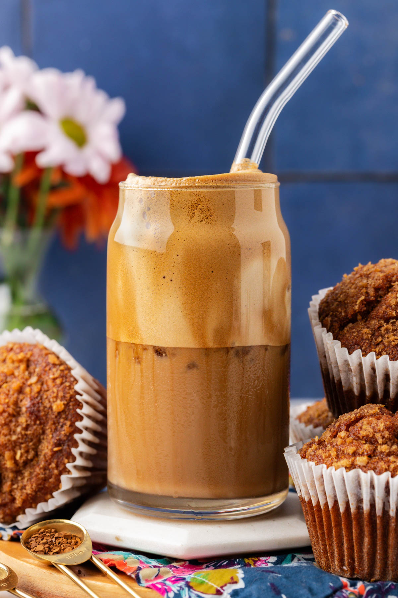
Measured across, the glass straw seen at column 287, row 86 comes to 1.0 cm.
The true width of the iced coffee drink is 7.1 cm.
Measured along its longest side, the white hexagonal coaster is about 9.3 cm.
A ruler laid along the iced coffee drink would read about 13.3 cm.
